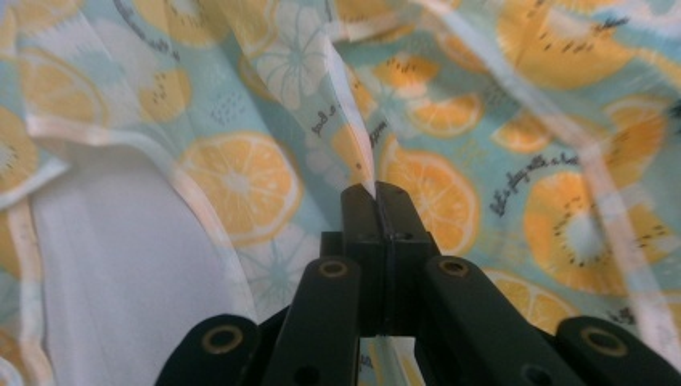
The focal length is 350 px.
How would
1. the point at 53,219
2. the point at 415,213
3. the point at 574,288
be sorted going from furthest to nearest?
1. the point at 53,219
2. the point at 574,288
3. the point at 415,213

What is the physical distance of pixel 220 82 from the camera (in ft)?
0.536

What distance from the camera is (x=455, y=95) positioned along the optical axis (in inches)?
6.27

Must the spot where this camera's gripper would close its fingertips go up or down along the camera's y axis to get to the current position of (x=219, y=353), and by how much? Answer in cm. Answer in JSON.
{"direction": "down", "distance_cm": 1.8}

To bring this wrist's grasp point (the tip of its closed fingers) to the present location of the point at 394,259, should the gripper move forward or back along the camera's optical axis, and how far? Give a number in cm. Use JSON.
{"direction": "back", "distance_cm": 3.3}

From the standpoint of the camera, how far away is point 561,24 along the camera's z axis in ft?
0.544

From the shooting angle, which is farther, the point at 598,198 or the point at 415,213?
the point at 598,198

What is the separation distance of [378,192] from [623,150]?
0.116 metres

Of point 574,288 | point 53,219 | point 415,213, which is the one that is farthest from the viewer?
point 53,219

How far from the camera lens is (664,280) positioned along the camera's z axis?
0.415ft

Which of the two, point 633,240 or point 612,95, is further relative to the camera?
point 612,95

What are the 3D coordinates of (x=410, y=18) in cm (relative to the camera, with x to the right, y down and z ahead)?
(3.4, -8.3, 16.6)

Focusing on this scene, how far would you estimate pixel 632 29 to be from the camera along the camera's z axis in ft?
0.547

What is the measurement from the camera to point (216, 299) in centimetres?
13.2

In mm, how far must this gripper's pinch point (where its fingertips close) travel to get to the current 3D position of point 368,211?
17

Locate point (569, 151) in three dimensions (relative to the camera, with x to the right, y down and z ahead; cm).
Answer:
(9.8, -1.7, 14.8)

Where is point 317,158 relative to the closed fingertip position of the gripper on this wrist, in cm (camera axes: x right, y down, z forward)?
(-1.8, -2.1, 3.4)

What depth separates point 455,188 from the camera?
0.465 feet

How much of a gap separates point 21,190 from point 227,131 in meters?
0.094

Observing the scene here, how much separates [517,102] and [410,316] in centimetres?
12.2

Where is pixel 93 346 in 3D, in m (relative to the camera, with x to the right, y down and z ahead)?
(-0.091, 0.057, 0.128)

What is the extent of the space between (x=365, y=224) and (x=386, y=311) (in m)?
0.021

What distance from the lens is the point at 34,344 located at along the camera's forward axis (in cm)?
12.9

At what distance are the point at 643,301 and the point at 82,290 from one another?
210 mm

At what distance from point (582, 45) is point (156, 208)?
203 mm

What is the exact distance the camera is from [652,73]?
0.153 meters

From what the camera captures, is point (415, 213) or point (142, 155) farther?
point (142, 155)
